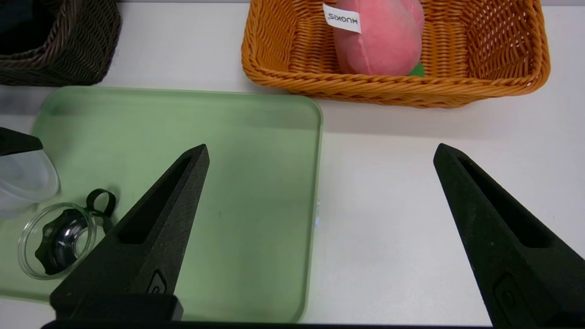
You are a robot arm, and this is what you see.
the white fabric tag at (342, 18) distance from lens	26.7 centimeters
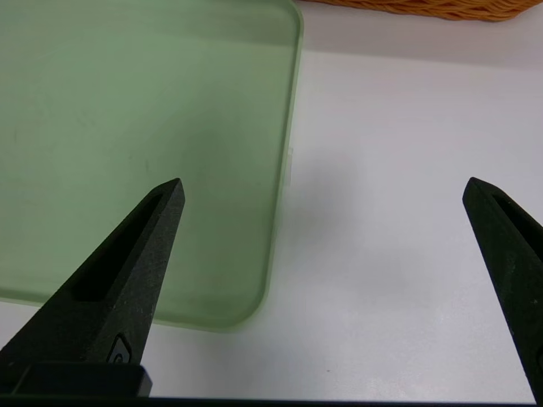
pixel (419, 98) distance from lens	28.7 centimeters
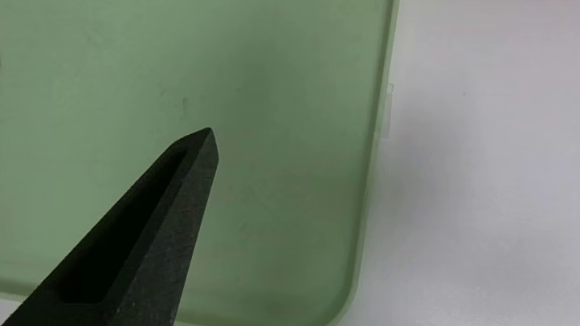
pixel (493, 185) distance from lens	25.9 centimeters
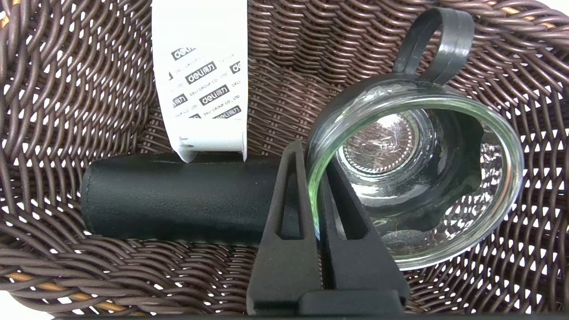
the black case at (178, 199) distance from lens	14.6 centimeters
